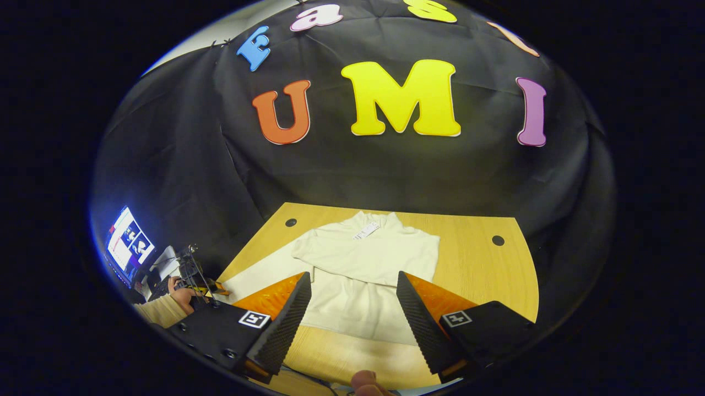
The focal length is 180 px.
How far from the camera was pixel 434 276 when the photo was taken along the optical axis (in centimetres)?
45.2

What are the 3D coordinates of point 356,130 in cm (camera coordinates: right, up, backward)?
(0.8, 29.5, -58.3)

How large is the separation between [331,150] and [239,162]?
588 millimetres

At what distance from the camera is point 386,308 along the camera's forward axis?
1.268 ft

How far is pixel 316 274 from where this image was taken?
521 mm

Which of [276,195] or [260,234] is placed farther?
[276,195]

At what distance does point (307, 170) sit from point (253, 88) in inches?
22.37

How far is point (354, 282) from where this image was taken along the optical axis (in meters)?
0.480

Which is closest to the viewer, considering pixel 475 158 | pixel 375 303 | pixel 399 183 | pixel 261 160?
pixel 375 303

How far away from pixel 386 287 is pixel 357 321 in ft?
0.466

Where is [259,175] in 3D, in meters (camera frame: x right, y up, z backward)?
(-0.525, 0.171, -0.863)

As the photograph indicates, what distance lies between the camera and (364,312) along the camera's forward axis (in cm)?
38.4

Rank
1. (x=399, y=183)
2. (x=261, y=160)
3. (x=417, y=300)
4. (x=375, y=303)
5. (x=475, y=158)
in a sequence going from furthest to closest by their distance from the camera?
(x=261, y=160), (x=399, y=183), (x=475, y=158), (x=375, y=303), (x=417, y=300)

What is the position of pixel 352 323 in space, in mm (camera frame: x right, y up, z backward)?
(-3, -359, -361)

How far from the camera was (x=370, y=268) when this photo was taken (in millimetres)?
517

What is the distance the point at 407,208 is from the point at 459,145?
14.26 inches

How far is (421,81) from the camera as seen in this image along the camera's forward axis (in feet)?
1.334

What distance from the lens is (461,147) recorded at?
49.7 centimetres

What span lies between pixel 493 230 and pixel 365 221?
1.832 feet

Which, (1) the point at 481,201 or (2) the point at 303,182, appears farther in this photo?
(2) the point at 303,182

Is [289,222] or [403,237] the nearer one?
[403,237]

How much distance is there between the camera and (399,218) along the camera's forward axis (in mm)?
716

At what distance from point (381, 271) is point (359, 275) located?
0.069 m
